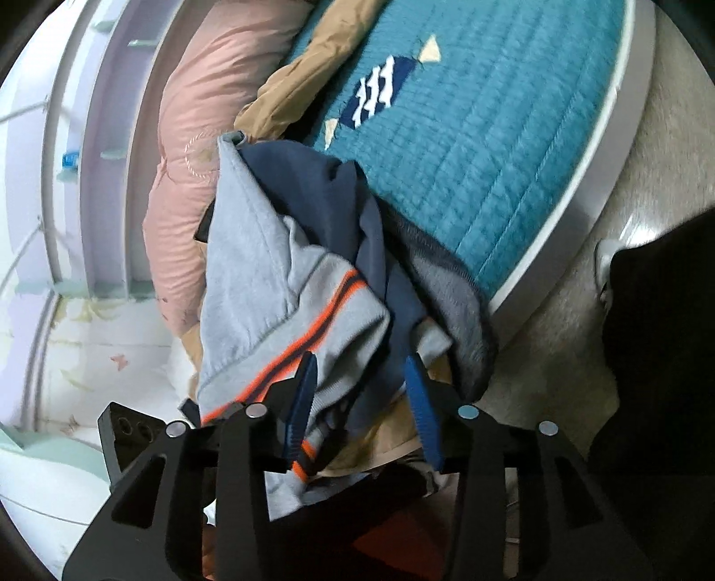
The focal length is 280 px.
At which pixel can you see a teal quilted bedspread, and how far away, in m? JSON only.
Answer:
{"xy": [492, 134], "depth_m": 0.127}

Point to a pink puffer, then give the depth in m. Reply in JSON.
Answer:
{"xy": [192, 157], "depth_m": 0.449}

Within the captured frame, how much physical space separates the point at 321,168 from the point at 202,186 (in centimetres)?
46.9

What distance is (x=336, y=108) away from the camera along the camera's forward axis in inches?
10.25

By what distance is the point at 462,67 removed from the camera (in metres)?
0.133

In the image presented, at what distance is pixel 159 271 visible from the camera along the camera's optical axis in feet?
2.042

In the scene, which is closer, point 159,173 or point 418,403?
point 418,403

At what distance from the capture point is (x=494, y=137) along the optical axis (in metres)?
0.126

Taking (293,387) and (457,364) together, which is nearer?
(293,387)

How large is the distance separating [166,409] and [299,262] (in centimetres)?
108.6

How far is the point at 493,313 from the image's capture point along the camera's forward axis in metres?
0.162

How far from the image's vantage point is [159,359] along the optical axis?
95.9 cm

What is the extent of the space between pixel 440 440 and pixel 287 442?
1.70 inches

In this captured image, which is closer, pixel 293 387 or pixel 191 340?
pixel 293 387

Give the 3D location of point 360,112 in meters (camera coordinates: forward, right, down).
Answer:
(0.224, 0.003, -0.170)

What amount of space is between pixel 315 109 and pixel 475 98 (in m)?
0.233

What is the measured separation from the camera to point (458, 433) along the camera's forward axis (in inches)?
2.70

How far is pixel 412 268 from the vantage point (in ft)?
0.557

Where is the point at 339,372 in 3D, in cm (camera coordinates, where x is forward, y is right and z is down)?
(14.2, -0.9, 4.3)
